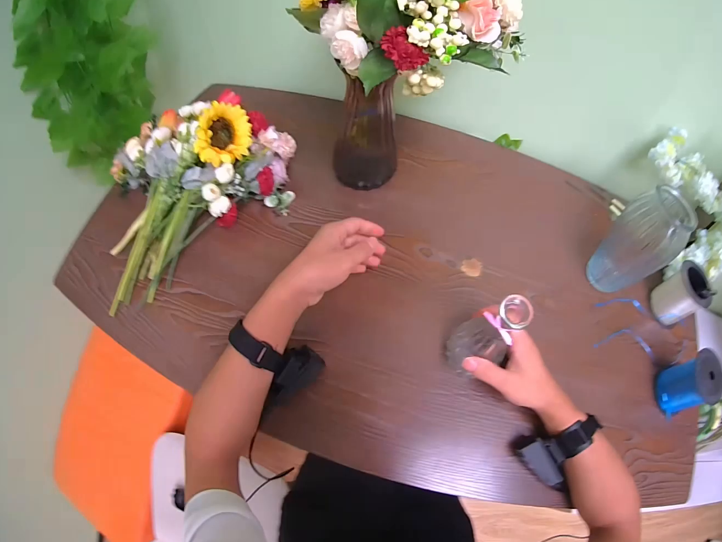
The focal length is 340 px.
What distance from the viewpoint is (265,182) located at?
1.520 feet

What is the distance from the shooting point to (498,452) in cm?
33.9

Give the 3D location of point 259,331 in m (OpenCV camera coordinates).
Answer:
(-0.105, 0.061, 0.333)

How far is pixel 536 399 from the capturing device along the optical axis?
0.308 meters

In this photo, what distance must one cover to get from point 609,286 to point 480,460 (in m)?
0.333

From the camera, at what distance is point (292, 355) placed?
0.346 meters

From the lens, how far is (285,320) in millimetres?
344

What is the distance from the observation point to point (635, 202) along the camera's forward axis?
0.328 metres

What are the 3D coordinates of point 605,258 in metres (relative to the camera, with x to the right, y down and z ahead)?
(0.361, -0.017, 0.411)

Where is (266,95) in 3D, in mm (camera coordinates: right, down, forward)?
(-248, -422, 730)

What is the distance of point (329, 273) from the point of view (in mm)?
345

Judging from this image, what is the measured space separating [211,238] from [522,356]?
0.445 m

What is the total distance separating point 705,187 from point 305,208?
675 millimetres

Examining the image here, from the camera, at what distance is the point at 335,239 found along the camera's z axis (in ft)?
1.204

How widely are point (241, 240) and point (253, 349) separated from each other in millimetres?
202

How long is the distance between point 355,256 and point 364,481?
27.9 cm

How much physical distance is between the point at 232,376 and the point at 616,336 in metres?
0.507

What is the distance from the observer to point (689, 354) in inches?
14.69
